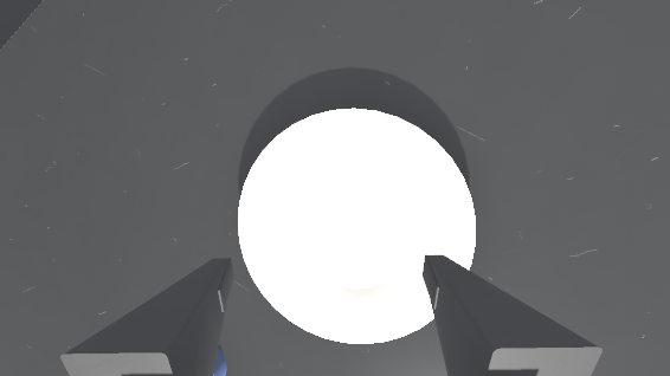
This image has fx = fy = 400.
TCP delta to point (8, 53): 25.0cm to the left, 4.4cm up, 21.5cm forward
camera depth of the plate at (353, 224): 26.6cm
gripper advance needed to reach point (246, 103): 15.6cm
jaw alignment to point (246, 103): 5.4cm to the left, 2.0cm up
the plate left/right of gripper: right
